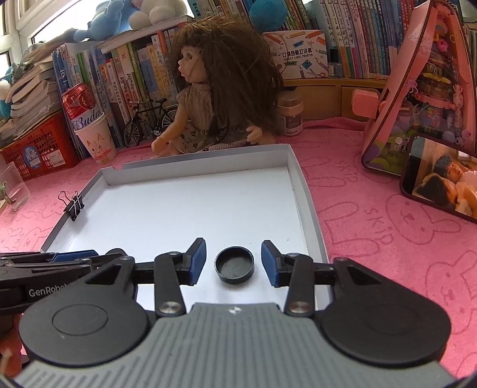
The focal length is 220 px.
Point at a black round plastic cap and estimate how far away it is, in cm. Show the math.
Location: (234, 263)
Edge pixels: (214, 265), (254, 265)
Span in pixels = 254 − 214 = 40 px
Actual span ≈ 3.4 cm
Distance from the camera = focal length × actual span ÷ span in pixels = 220 × 3.4 ÷ 40 = 18.7 cm
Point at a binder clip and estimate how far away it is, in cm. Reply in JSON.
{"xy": [75, 203], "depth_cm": 25.3}
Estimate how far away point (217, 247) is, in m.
0.21
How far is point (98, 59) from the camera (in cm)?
36.0
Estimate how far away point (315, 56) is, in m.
0.34
